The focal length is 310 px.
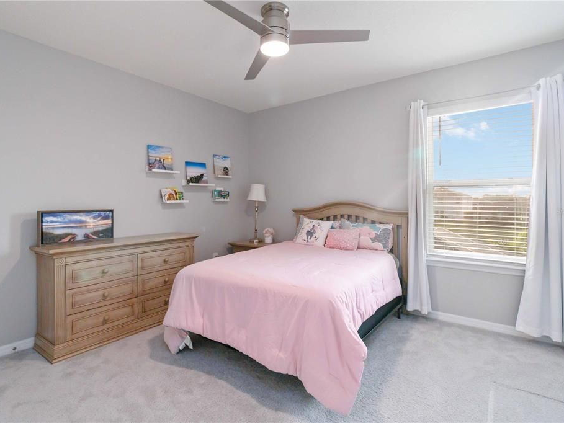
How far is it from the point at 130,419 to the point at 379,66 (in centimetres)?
352

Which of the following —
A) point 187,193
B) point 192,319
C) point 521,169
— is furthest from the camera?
point 187,193

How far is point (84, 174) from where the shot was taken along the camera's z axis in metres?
2.90

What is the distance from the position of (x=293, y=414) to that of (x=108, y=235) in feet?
7.77

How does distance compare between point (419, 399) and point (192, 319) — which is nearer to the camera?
point (419, 399)

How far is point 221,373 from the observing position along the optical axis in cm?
214

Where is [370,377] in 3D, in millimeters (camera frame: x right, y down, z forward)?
(599, 1133, 2110)

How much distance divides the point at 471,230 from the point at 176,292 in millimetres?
2856

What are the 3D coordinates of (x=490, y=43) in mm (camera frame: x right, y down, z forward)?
(1801, -1453, 2703)

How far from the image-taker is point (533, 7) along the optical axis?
221 cm

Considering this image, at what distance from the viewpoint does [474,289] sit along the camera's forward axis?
3.03 m

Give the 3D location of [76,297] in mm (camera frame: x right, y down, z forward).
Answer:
(-1666, 694, 2433)

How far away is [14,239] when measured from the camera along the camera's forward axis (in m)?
2.47

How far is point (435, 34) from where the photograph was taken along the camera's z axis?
254 centimetres

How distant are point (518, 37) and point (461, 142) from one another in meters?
0.94

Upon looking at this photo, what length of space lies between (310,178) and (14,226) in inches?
124

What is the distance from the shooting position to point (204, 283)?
7.34 ft

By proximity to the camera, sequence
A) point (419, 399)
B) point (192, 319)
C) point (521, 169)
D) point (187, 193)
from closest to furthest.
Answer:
point (419, 399) < point (192, 319) < point (521, 169) < point (187, 193)

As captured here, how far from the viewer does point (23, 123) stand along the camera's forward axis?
8.26 ft

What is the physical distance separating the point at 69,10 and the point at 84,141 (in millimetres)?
1122

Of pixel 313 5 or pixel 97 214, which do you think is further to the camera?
pixel 97 214

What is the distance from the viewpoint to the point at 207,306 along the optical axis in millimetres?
2205
